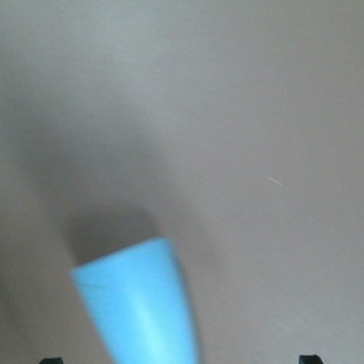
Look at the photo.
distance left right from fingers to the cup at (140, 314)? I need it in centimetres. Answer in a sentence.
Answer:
With respect to the gripper tips, the lateral displacement of the cup at (140, 314) is 3.8 centimetres to the left.
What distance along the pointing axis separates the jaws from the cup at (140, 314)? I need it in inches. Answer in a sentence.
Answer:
Depth-wise, along the approach, the cup at (140, 314) lies in front of the fingers by 4.9 inches.
